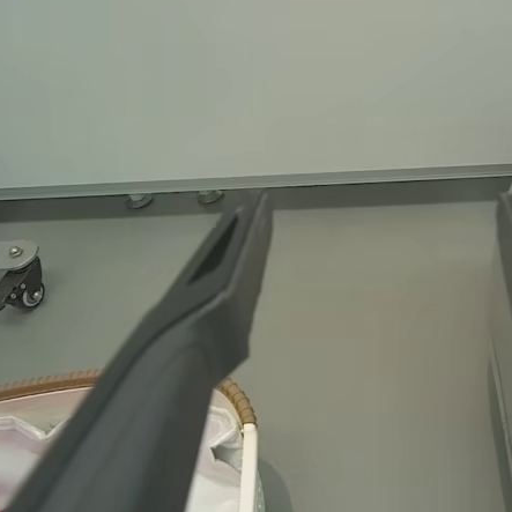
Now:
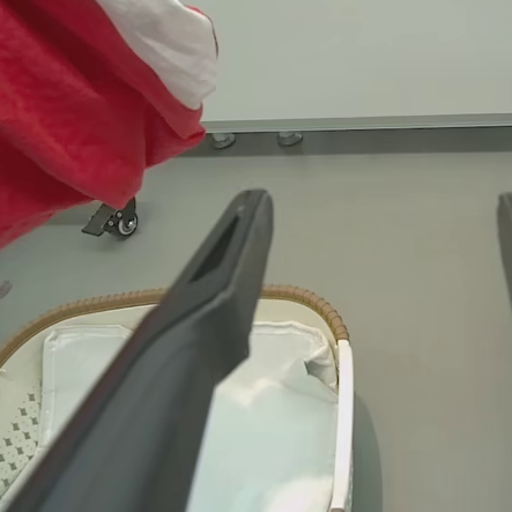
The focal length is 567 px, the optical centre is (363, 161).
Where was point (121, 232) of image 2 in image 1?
[26, 305]
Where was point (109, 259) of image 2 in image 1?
[10, 339]
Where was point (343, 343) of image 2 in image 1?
[250, 427]
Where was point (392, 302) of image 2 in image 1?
[312, 367]
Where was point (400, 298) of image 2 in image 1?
[320, 363]
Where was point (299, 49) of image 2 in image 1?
[214, 108]
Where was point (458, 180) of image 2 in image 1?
[379, 235]
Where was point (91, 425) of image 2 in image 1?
on the gripper
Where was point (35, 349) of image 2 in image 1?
out of view
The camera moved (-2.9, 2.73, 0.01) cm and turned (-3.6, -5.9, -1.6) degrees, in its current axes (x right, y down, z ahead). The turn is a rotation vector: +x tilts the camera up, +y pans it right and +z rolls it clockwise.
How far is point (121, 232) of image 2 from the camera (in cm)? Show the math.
Match in image 1: (26, 305)
Lens distortion: small
With the camera's turn undone = (26, 305) rotated by (3.6, 5.9, 1.6) degrees = (101, 253)
Parallax in y = 253 - 232 = 21 px
Pixels from centre = 253 - 161 = 92 px
Depth = (focal length × move down - pixels from centre × move ahead) / parallax = (567 × 2.73 - 92 × 0.01) / 21 = (1547.91 - 0.92) / 21 = 1546.99 / 21 = 73.7 cm
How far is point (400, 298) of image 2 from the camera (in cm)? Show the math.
Match in image 1: (320, 363)
Lens distortion: small
With the camera's turn undone = (320, 363) rotated by (3.6, 5.9, 1.6) degrees = (374, 323)
Parallax in x = 374 - 400 = -26 px
Pixels from centre = 374 - 363 = 11 px
Depth = (focal length × move right - pixels from centre × move ahead) / parallax = (567 × (-2.9) - 11 × 0.01) / (-26) = (-1644.3 - 0.11) / (-26) = -1644.41 / (-26) = 63.2 cm
